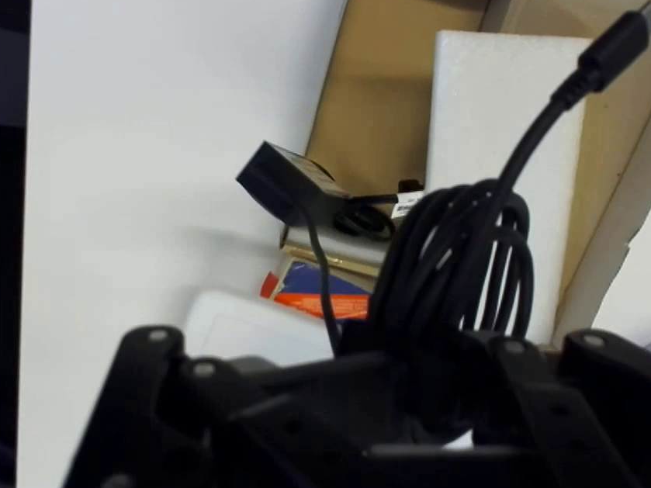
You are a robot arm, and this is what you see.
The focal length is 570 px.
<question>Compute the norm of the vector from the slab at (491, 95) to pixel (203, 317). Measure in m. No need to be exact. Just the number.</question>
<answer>0.32</answer>
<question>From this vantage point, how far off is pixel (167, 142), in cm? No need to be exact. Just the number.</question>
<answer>53</answer>
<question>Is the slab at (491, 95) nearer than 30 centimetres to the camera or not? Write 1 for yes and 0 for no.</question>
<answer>0</answer>
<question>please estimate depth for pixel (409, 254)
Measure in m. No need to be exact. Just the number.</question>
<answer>0.17</answer>
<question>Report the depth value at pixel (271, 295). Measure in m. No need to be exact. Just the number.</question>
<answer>0.55</answer>
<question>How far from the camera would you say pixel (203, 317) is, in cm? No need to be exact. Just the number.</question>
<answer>55</answer>
